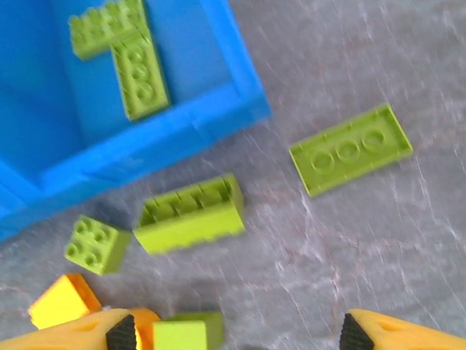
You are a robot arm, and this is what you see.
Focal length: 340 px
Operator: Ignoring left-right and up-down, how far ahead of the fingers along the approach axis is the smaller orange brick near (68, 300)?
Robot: 10.6 centimeters.
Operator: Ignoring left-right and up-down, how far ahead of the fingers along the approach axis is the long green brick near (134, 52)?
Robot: 20.4 centimeters.
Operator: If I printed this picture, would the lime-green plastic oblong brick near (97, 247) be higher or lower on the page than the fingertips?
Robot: Higher.
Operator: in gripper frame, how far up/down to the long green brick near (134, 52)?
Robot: 5.9 centimeters up.
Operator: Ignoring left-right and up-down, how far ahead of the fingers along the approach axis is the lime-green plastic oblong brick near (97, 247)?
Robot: 11.8 centimeters.
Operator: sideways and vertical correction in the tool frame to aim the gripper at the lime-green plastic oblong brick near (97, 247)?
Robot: 9.3 centimeters left, 5.6 centimeters down.
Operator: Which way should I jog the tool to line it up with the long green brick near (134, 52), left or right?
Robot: Left.
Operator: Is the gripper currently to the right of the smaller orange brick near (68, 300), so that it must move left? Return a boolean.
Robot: True
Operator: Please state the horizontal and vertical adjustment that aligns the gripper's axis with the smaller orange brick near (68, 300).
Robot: 11.4 centimeters left, 9.0 centimeters down.
